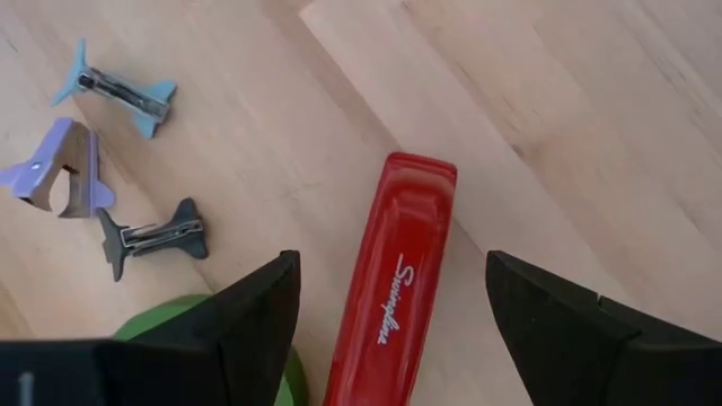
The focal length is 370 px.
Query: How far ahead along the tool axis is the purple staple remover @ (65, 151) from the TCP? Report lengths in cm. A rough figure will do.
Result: Still 10 cm.
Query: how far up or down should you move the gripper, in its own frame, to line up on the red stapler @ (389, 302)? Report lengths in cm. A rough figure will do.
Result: It's 3 cm down.
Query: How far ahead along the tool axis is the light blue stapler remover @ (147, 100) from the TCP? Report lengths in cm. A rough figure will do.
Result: Still 12 cm.
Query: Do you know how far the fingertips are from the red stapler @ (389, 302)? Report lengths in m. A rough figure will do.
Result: 0.04 m, roughly.
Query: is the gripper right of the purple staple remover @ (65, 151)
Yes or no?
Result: yes
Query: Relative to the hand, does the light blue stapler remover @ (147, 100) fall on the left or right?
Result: I'd say left.
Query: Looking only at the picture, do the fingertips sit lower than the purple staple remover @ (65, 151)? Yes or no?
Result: Yes.
